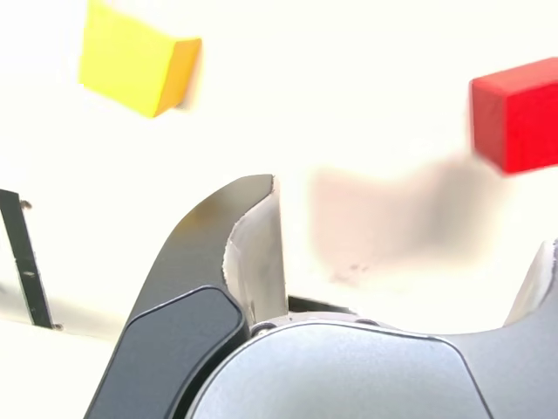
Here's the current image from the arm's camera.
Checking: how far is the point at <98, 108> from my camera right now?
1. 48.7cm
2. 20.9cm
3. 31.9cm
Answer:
2
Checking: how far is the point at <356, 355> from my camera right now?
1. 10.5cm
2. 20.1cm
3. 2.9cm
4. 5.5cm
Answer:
4
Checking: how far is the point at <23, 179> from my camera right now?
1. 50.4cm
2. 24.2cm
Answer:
2
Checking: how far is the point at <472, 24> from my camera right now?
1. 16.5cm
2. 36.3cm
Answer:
1
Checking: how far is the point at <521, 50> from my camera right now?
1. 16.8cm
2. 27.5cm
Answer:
1
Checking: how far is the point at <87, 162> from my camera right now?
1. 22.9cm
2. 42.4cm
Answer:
1
